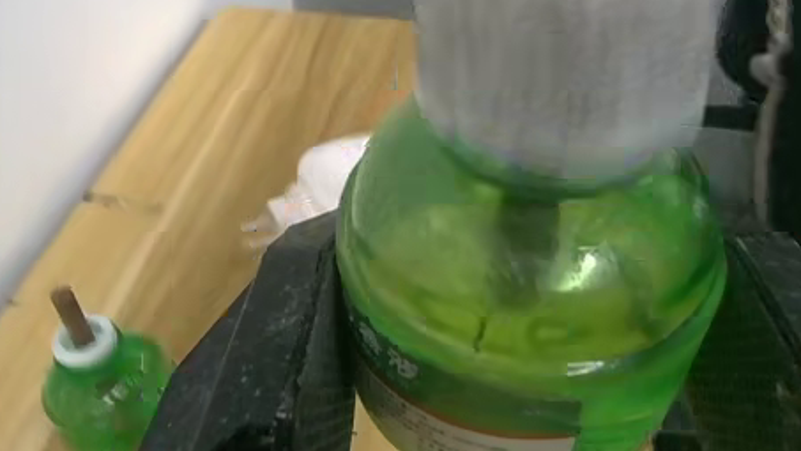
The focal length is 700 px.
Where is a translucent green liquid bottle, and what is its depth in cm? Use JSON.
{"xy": [531, 321], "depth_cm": 6.3}
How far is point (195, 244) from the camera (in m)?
0.363
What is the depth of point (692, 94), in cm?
6.1
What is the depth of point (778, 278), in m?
0.070
